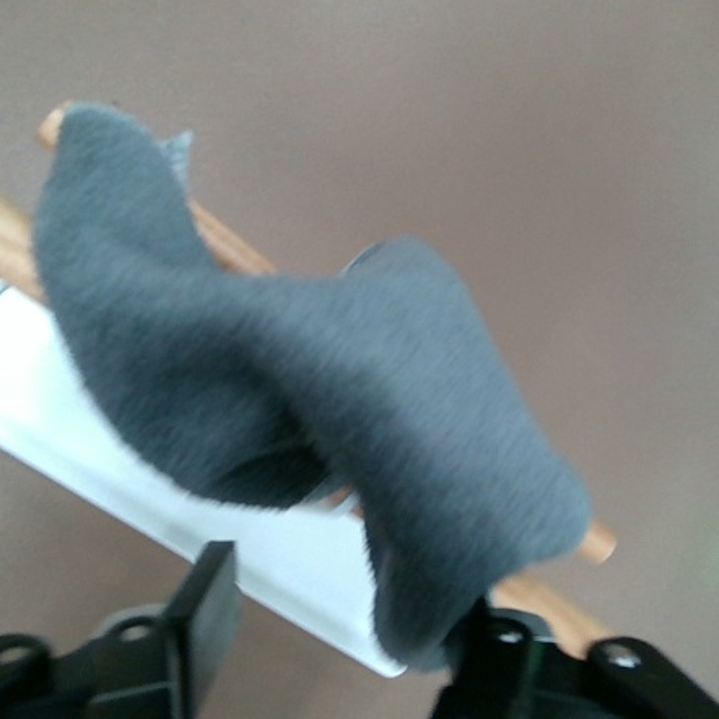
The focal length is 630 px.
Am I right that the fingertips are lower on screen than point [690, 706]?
no
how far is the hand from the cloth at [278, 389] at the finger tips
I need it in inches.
2.7
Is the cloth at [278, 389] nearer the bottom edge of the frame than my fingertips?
no
